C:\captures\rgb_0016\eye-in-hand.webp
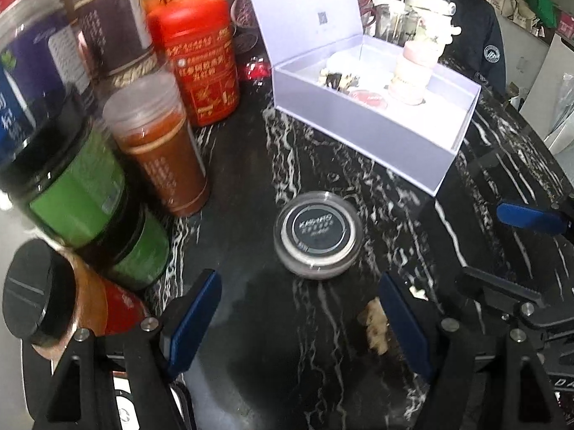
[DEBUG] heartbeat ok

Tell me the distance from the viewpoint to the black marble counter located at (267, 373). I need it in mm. 152
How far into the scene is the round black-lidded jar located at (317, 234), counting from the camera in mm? 184
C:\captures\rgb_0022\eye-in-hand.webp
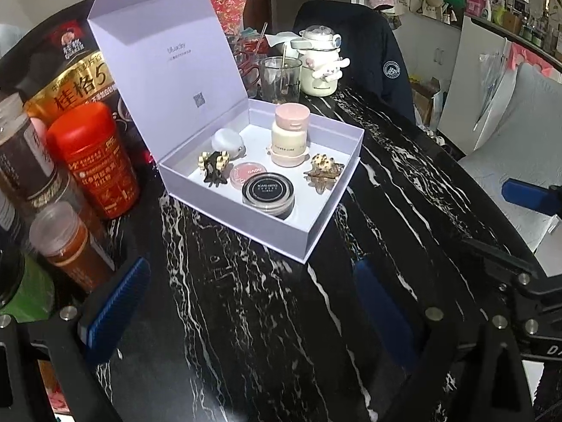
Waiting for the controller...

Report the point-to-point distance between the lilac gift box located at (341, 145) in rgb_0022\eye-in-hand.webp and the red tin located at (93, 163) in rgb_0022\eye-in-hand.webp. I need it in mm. 377
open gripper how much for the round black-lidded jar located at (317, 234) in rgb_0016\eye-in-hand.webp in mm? 67
